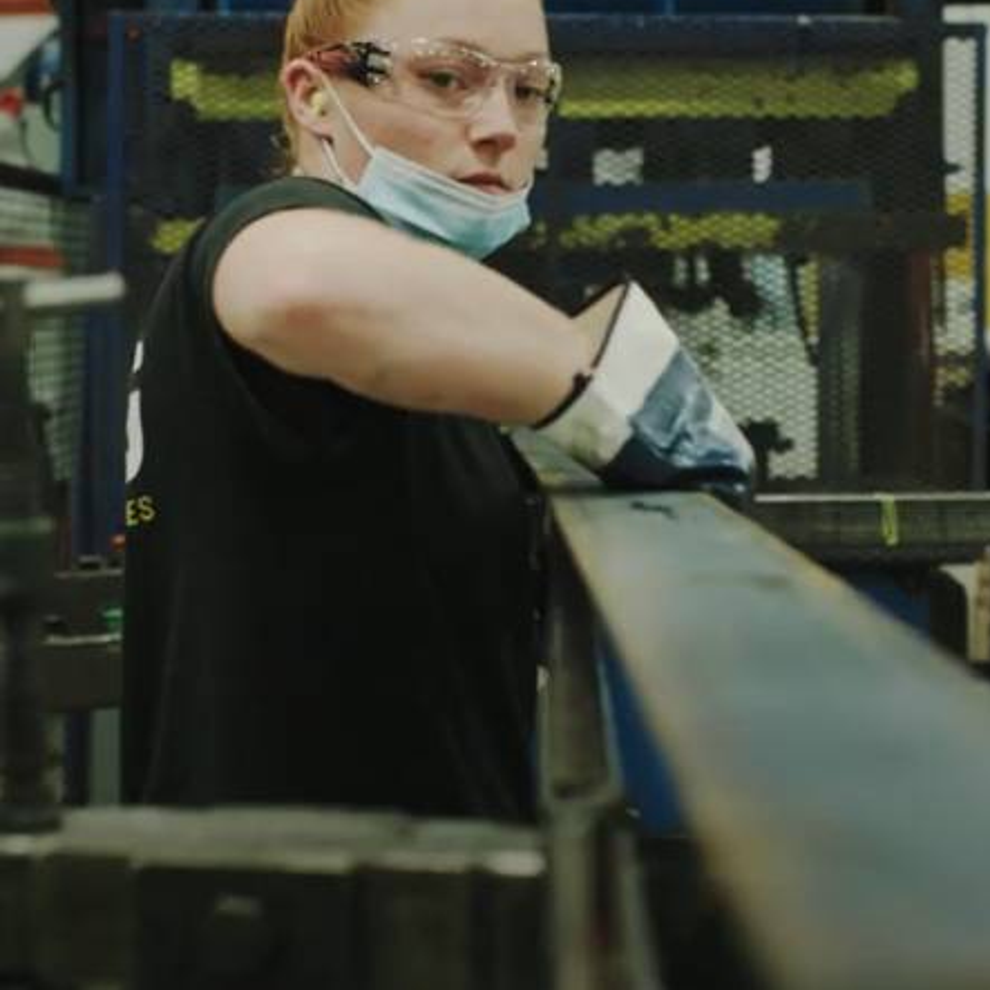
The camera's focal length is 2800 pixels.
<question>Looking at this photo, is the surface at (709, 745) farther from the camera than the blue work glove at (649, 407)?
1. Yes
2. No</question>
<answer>2</answer>
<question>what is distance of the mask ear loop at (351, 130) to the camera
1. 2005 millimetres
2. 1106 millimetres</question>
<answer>1</answer>
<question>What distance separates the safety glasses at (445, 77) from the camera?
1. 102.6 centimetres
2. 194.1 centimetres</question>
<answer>2</answer>
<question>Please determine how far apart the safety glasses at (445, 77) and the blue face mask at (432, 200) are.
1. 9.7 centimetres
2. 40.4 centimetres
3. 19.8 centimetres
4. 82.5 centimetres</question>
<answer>1</answer>
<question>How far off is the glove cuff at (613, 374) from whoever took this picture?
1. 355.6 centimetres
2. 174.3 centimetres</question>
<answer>2</answer>
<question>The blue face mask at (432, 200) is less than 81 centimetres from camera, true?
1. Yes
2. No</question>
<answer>2</answer>
